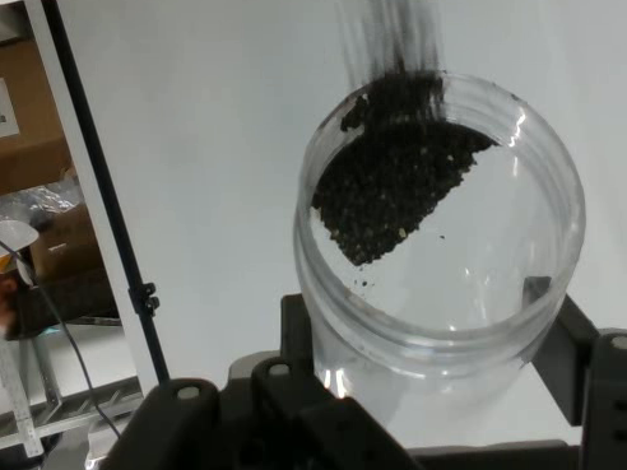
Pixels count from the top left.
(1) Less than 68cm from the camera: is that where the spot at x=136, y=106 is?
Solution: no
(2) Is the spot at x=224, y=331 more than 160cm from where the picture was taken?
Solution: no
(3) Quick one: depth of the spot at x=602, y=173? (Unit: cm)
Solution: 113.4cm
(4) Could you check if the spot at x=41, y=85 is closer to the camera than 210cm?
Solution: yes
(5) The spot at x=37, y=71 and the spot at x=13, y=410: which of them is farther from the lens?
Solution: the spot at x=13, y=410
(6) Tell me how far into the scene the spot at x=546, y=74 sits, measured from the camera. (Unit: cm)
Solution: 111.5cm
